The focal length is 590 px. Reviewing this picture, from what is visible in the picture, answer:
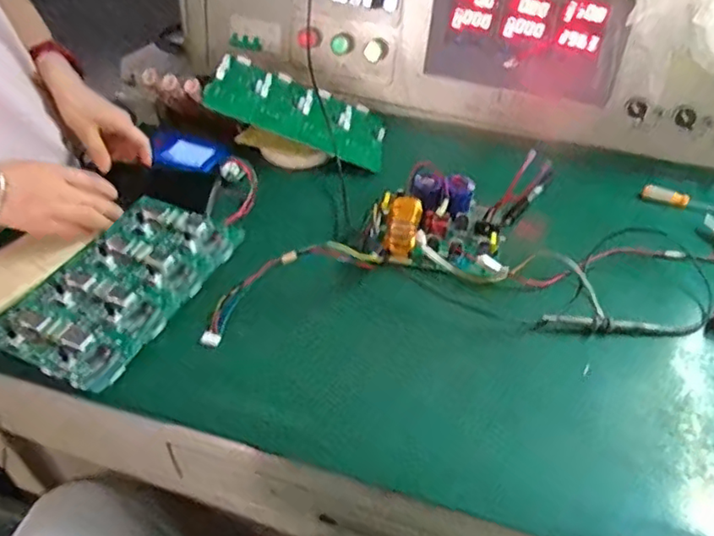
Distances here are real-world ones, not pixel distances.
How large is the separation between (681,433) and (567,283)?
194mm

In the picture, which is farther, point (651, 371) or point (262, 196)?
point (262, 196)

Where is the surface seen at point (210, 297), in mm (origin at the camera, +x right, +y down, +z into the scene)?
(-146, 30, 600)

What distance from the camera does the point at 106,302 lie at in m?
0.582

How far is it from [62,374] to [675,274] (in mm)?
635

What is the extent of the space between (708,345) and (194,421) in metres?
0.502

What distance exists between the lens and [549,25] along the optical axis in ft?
2.482

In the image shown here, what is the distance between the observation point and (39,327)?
563mm

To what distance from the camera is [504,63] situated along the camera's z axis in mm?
795

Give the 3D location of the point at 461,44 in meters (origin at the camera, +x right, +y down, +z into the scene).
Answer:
(0.144, -0.304, 0.806)

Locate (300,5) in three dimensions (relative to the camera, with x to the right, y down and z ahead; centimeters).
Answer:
(-7.9, -37.5, 86.5)

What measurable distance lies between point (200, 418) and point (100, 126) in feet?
1.265

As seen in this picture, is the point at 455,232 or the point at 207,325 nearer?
the point at 207,325

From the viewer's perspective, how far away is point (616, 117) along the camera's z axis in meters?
0.773

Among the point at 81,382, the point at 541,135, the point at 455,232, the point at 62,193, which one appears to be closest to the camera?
the point at 81,382

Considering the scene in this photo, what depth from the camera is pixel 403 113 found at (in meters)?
0.868

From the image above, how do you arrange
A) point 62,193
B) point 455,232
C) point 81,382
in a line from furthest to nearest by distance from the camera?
point 455,232 → point 62,193 → point 81,382

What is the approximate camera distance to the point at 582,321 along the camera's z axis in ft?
1.879

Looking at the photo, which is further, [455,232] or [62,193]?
[455,232]

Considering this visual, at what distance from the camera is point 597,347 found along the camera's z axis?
56.6cm

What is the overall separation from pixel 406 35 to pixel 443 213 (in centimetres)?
29.9

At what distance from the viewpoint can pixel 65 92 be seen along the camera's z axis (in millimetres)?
688

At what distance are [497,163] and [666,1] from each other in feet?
0.910
